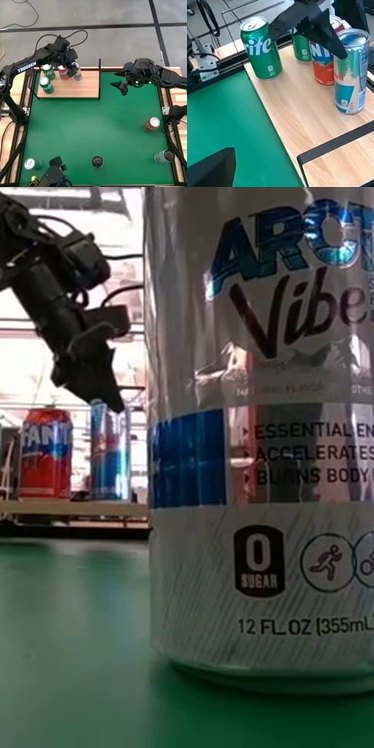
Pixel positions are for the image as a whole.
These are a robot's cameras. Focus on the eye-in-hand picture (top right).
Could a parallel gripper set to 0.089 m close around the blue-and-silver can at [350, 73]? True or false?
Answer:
True
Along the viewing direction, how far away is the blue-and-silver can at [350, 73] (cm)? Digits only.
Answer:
35.2
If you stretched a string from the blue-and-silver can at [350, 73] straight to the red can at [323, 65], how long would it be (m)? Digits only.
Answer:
0.093
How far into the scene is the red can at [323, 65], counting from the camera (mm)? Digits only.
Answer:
435
